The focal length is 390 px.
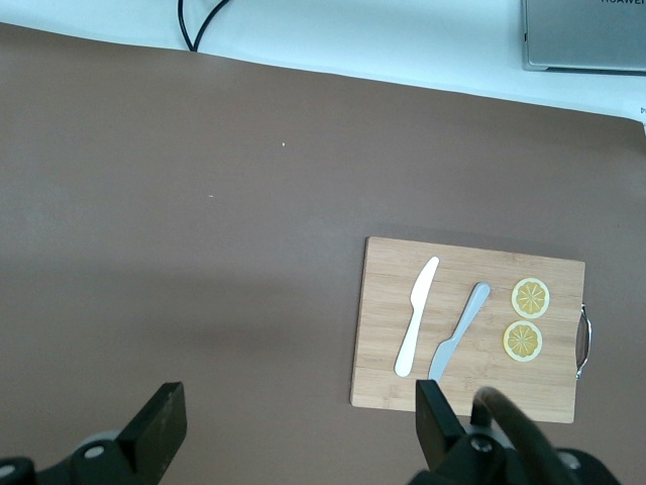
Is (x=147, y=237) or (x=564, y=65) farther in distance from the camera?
(x=564, y=65)

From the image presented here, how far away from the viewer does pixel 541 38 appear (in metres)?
0.592

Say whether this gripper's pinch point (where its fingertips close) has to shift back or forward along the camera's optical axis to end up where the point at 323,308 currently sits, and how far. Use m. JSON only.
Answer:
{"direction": "forward", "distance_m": 0.390}

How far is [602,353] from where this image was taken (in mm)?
583

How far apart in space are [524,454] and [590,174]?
638 millimetres

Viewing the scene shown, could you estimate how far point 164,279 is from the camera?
538 mm

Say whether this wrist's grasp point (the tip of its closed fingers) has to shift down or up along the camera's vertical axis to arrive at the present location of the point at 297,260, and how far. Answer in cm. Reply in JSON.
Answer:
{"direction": "up", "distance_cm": 3.7}

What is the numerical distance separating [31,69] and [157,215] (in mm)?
268

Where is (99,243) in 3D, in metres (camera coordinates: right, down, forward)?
(-0.311, -0.002, 0.533)

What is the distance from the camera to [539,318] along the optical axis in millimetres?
567

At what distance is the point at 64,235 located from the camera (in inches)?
20.88

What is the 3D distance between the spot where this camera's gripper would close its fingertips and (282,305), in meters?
0.390

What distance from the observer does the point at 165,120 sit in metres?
0.549

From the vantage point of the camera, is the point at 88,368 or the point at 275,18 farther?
the point at 275,18

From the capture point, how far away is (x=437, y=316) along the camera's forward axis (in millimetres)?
556

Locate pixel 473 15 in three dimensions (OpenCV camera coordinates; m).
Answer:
(0.229, -0.353, 0.597)

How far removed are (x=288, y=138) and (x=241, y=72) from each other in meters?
0.118

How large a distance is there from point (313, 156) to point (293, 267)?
16.2cm

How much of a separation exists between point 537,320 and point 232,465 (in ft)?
1.572

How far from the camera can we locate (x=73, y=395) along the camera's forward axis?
52.1 centimetres

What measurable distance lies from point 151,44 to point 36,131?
0.200m

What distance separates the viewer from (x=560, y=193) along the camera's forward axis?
0.590 m

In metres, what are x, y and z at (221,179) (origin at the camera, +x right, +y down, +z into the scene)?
(-0.147, -0.091, 0.551)

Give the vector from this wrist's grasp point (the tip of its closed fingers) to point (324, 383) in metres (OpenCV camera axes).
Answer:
(0.009, 0.136, 0.385)

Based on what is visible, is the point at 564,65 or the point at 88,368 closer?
the point at 88,368
